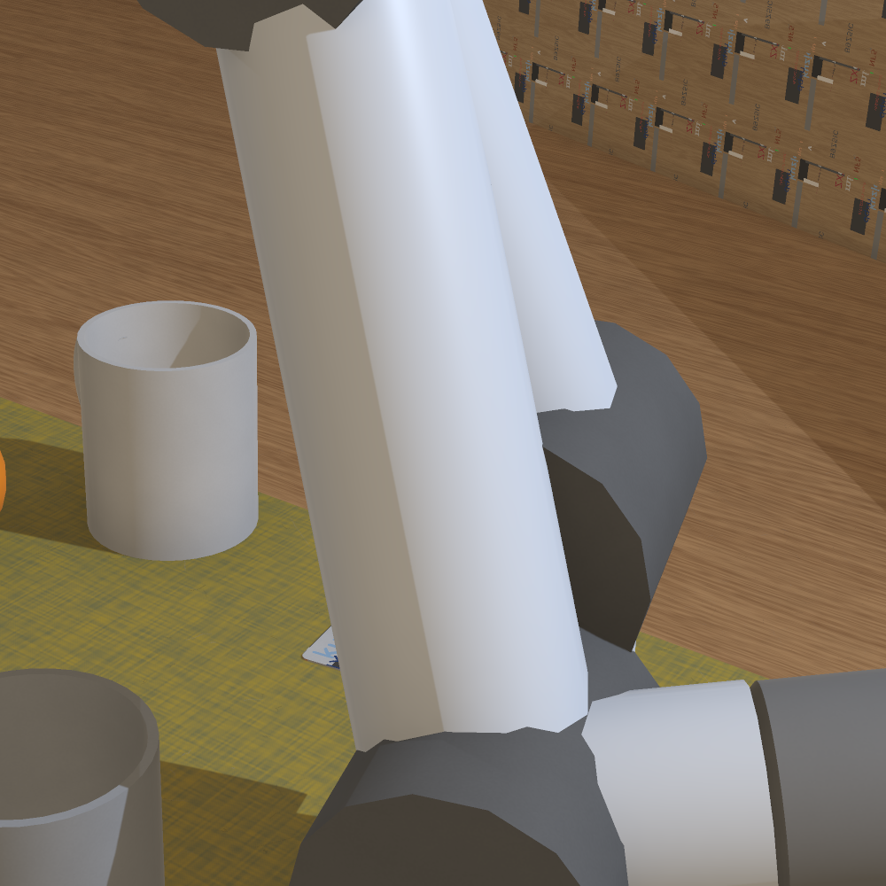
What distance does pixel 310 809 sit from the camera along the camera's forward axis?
0.650 m

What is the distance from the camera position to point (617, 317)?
9.972ft

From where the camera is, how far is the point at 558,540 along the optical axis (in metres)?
0.473

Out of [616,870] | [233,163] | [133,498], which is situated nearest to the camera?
[616,870]

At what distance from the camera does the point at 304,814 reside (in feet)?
2.124

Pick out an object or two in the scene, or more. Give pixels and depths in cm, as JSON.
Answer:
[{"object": "mug", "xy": [168, 428], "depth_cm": 77.3}]

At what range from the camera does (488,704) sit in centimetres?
44.7

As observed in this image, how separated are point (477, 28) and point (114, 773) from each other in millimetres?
244

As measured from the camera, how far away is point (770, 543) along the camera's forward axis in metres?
2.368

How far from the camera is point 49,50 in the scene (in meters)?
4.423

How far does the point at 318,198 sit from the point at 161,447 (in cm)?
34.7

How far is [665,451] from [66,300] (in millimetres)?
2598

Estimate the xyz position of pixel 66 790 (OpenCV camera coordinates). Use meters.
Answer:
(-0.115, 0.106, 0.551)

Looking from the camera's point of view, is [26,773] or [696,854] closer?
[696,854]

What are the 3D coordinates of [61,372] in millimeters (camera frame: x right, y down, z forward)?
(-584, -108, 2757)

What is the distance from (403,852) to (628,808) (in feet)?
0.189

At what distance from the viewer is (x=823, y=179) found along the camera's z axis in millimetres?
3391

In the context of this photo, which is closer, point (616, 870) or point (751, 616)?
point (616, 870)
